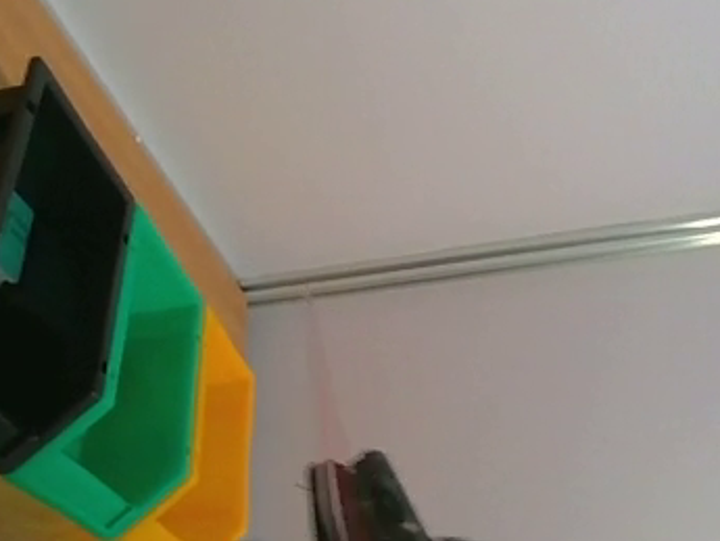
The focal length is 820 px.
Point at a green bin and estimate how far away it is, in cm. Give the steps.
Location: (117, 460)
Opposite edges: (75, 522), (191, 285)
Size in the image = sqrt((191 - 75)**2 + (522 - 285)**2) = 264 px
True size ~ 18.3 cm
Distance = focal length * true size / size in the image = 820 * 18.3 / 264 = 56.8 cm
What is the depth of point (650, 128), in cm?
78.3
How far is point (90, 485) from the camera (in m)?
0.484
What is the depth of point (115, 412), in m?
0.568
